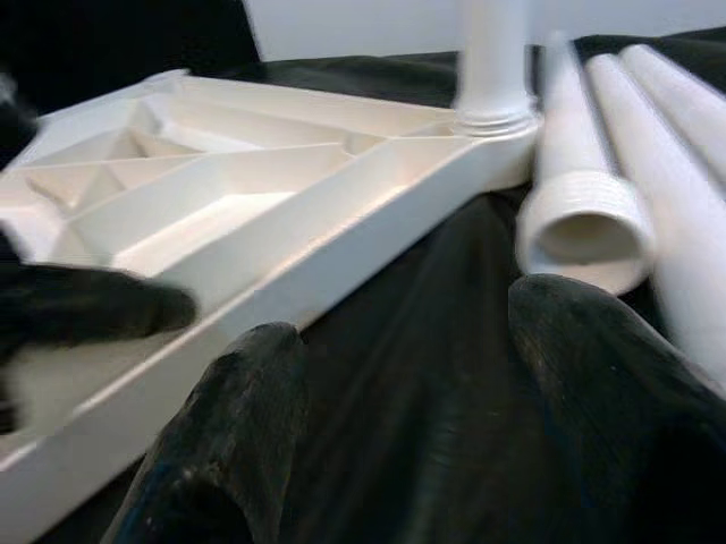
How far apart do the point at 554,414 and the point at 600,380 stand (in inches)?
0.71

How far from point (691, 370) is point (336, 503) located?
106mm

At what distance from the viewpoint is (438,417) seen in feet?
0.50

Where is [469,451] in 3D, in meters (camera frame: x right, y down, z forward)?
(0.032, 0.056, 0.141)

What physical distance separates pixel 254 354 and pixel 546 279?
0.192ft

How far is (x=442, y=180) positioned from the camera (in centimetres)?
22.0

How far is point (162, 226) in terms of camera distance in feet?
0.93

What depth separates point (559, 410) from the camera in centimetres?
7.9

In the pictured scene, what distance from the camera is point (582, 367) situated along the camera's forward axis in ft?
0.24

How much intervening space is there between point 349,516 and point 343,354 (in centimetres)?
6.2

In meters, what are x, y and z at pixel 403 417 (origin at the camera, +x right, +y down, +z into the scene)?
(0.013, 0.050, 0.154)

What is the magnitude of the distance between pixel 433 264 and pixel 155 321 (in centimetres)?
12.3

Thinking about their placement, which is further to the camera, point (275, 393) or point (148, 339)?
point (148, 339)

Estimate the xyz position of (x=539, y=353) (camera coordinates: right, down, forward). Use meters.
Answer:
(0.033, 0.016, 0.086)

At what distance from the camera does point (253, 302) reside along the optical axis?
0.17 meters

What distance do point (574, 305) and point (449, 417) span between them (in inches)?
3.38

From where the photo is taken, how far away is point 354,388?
169mm

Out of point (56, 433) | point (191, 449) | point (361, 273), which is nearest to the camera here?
point (191, 449)

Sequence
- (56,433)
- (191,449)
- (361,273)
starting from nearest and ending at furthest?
1. (191,449)
2. (56,433)
3. (361,273)

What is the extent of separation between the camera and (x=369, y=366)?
175 millimetres

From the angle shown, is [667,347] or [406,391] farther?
[406,391]

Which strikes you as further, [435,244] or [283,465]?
[435,244]

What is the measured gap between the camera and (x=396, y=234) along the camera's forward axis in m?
0.21
